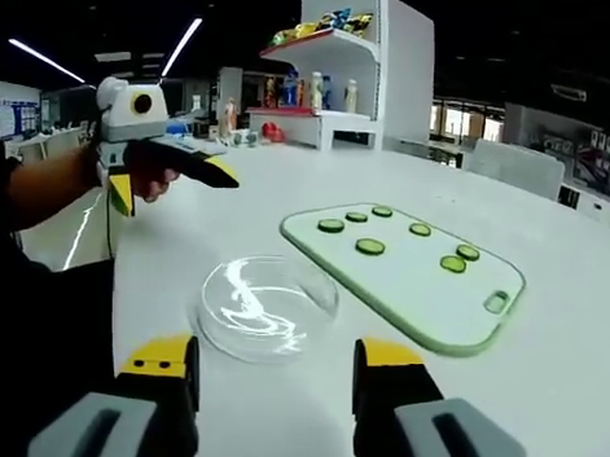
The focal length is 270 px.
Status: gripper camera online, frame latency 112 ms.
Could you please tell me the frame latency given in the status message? The frame latency is 112 ms.
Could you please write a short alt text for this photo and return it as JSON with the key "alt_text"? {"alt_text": "Wide-angle view from a gripper over a white table, with various items laid out and a second gripper at the left"}
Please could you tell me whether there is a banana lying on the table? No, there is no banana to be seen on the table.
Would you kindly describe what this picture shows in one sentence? A gripper's two fingers reach over a white table in a large indoor room, with shelves of goods in the background and another gripper by a person's arm on the left.
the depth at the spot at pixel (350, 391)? About 14.2 cm
